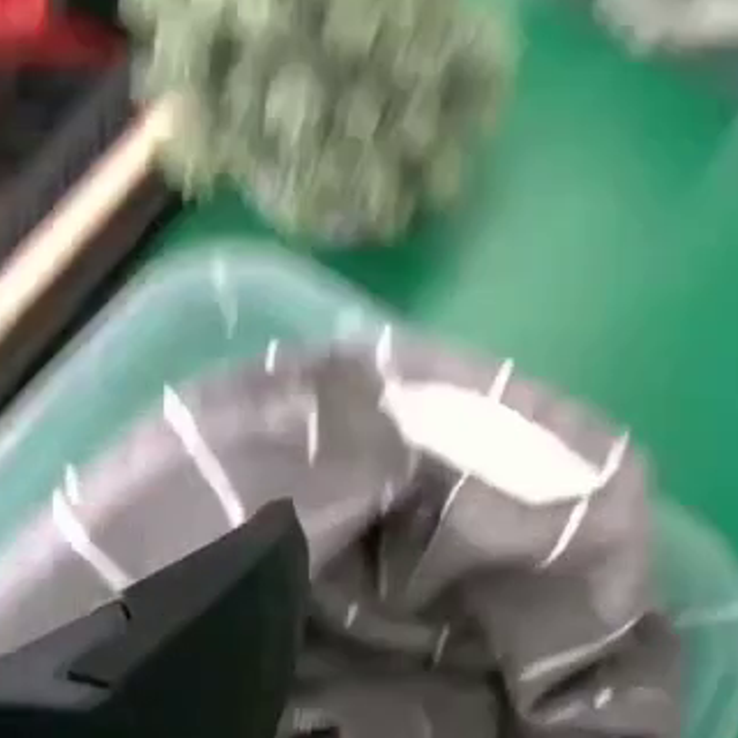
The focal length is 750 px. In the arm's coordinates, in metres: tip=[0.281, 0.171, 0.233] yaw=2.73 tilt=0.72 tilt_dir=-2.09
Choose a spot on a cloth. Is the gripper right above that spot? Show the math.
Cloth: at (496, 600)
Spot straight below the gripper: (483, 602)
Offset right in the image ≈ 0.004 m
Offset up in the image ≈ 0.001 m
Image right, in the arm's axes = (cos(yaw), sin(yaw)) = (cos(2.73), sin(2.73)) = (-0.916, 0.400)
Image up, in the arm's axes = (-sin(yaw), cos(yaw)) = (-0.400, -0.916)
Move = offset right × image right + offset up × image up = 0.004 × (-0.916, 0.400) + 0.001 × (-0.400, -0.916) = (-0.004, 0.001) m
New position = tip + move = (0.281, 0.171) + (-0.004, 0.001) = (0.277, 0.172) m
Distance to move = √((-0.004)² + 0.001²) = 0.004 m
Lined up (within 0.02 m)? 0.004 < 0.02, so yes
